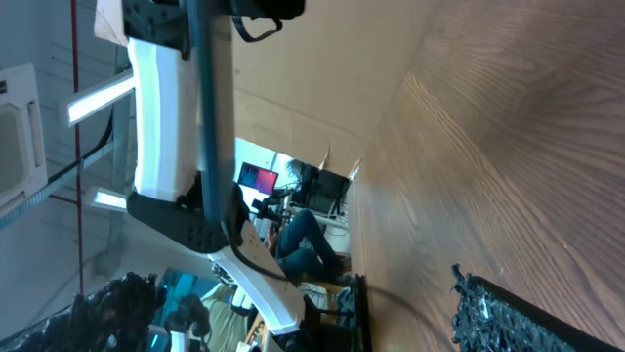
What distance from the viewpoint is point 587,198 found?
0.885 ft

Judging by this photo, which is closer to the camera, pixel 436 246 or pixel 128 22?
pixel 128 22

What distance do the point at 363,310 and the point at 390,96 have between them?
0.584 m

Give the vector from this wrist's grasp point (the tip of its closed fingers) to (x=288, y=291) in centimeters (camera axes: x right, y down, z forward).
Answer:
(-3.2, 14.5, 39.1)

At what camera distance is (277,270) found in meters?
0.472

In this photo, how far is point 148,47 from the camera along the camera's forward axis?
0.283 metres

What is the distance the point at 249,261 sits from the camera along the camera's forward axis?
42.7 centimetres

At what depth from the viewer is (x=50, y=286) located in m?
4.234

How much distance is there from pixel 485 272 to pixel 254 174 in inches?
135.55

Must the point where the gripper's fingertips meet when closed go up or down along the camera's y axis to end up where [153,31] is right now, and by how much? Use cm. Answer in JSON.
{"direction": "up", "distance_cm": 16.0}

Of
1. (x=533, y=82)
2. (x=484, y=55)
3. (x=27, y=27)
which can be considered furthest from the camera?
(x=27, y=27)

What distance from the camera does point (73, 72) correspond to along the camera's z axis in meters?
3.826

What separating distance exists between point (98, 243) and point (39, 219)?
3.601ft

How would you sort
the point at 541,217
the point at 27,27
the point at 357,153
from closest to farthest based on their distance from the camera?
the point at 541,217, the point at 357,153, the point at 27,27

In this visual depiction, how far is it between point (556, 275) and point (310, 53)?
76.9cm

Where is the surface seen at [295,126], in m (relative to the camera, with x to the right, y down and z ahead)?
(-0.045, -0.153, 1.004)

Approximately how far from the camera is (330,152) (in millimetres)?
1031

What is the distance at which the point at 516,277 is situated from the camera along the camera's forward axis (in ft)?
1.024

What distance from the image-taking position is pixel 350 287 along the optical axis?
0.683 meters

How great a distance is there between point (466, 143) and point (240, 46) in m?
0.682

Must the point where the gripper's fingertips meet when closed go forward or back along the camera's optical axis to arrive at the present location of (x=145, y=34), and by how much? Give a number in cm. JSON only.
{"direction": "forward", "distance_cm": 18.1}

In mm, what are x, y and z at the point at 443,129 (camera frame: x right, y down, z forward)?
(237, -80, 557)

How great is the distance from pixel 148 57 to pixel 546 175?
403 mm

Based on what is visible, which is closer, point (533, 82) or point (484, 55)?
point (533, 82)

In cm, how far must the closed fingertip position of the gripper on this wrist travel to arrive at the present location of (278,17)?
17.6

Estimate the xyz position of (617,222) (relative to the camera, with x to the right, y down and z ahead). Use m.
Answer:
(0.238, 0.037, 0.242)

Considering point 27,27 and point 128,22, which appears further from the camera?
point 27,27
